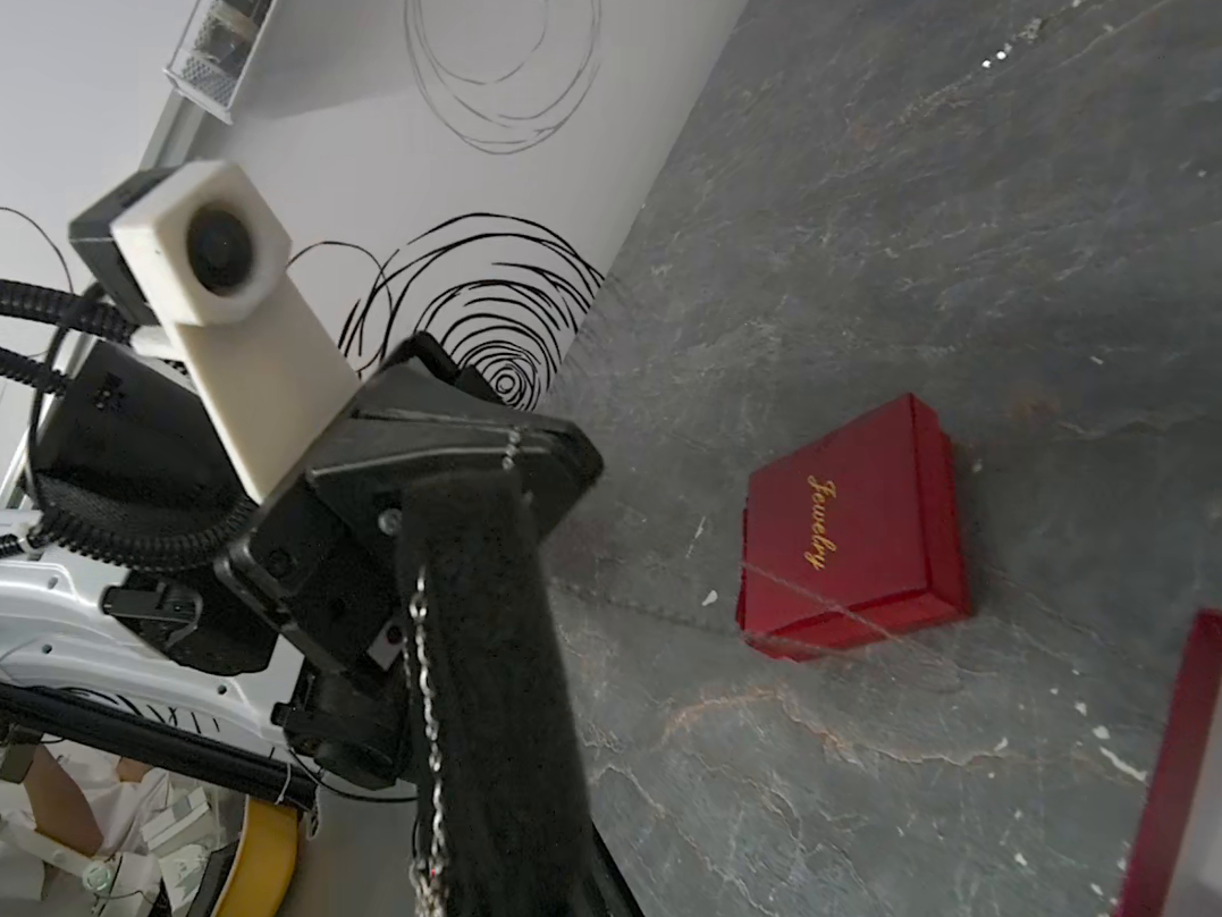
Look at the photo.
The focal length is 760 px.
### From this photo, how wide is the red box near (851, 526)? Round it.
9cm

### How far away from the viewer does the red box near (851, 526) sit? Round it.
31cm

